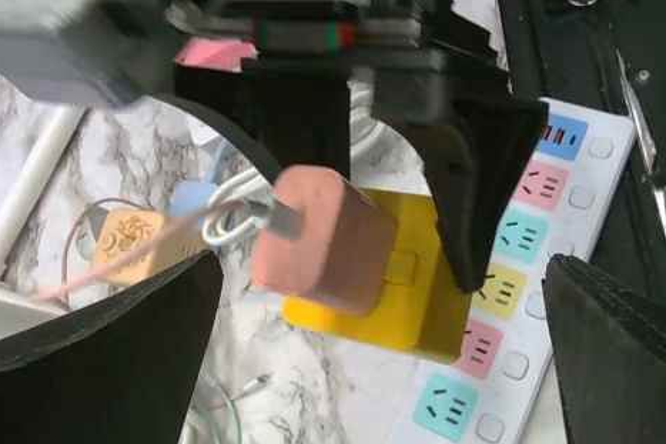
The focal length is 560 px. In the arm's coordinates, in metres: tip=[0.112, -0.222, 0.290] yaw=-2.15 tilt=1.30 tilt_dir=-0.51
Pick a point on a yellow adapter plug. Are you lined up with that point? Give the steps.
Yellow adapter plug: at (418, 319)
Going straight down, the gripper lands at: (436, 321)
Error right in the picture ~ -0.005 m
Error up in the picture ~ -0.001 m
Picture right, in the arm's axes = (cos(yaw), sin(yaw)) = (cos(-2.15), sin(-2.15)) = (-0.547, -0.837)
Picture up, in the arm's axes = (-sin(yaw), cos(yaw)) = (0.837, -0.547)
Move = error right * picture right + error up * picture up = -0.005 * (-0.547, -0.837) + (-0.001) * (0.837, -0.547) = (0.002, 0.005) m
Target = tip + move = (0.112, -0.222) + (0.002, 0.005) = (0.114, -0.217) m
Distance to move = sqrt(0.002**2 + 0.005**2) = 0.005 m
Lined up (within 0.02 m)? 0.005 < 0.02, so yes
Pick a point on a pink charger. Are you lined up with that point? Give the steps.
Pink charger: at (333, 266)
Going straight down, the gripper lands at: (436, 321)
Error right in the picture ~ -0.023 m
Error up in the picture ~ 0.009 m
Picture right, in the arm's axes = (cos(yaw), sin(yaw)) = (cos(-2.15), sin(-2.15)) = (-0.547, -0.837)
Picture up, in the arm's axes = (-sin(yaw), cos(yaw)) = (0.837, -0.547)
Move = error right * picture right + error up * picture up = -0.023 * (-0.547, -0.837) + 0.009 * (0.837, -0.547) = (0.020, 0.014) m
Target = tip + move = (0.112, -0.222) + (0.020, 0.014) = (0.132, -0.208) m
Distance to move = sqrt(0.020**2 + 0.014**2) = 0.024 m
Lined up (within 0.02 m)? 0.024 >= 0.02, so no
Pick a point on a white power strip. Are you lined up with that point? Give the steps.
White power strip: at (455, 433)
Going straight down, the gripper lands at: (436, 321)
Error right in the picture ~ -0.027 m, ignoring height (the point only appears right of the landing spot because of the viewpoint)
Error up in the picture ~ -0.035 m
Picture right, in the arm's axes = (cos(yaw), sin(yaw)) = (cos(-2.15), sin(-2.15)) = (-0.547, -0.837)
Picture up, in the arm's axes = (-sin(yaw), cos(yaw)) = (0.837, -0.547)
Move = error right * picture right + error up * picture up = -0.027 * (-0.547, -0.837) + (-0.035) * (0.837, -0.547) = (-0.015, 0.042) m
Target = tip + move = (0.112, -0.222) + (-0.015, 0.042) = (0.097, -0.180) m
Distance to move = sqrt((-0.015)**2 + 0.042**2) = 0.045 m
Lined up (within 0.02 m)? 0.045 >= 0.02, so no
